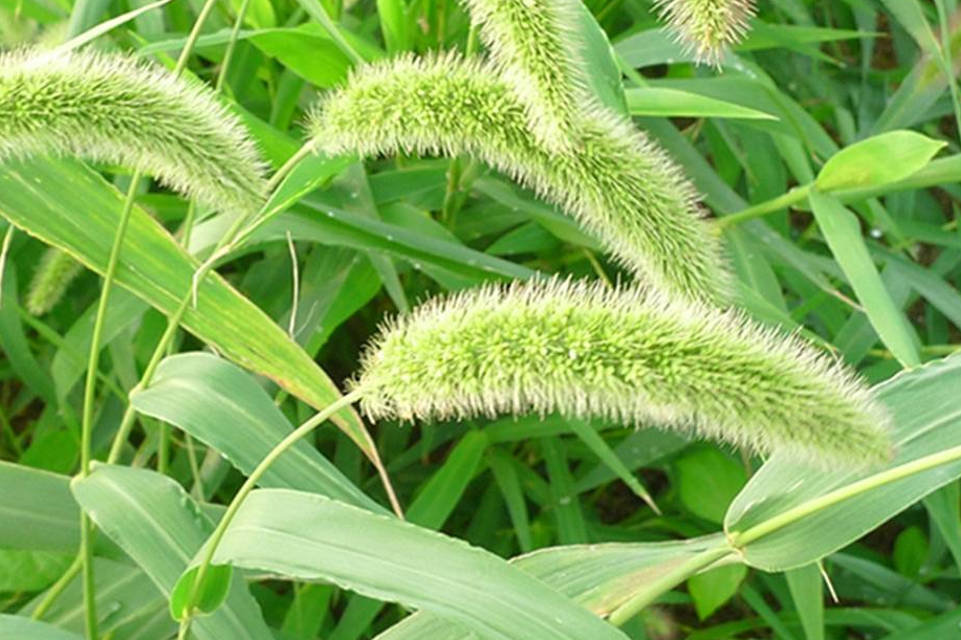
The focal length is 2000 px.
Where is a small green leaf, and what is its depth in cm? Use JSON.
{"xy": [878, 161], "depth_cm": 43.1}
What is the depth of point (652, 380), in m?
0.316
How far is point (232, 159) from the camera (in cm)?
35.5
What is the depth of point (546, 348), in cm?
32.0
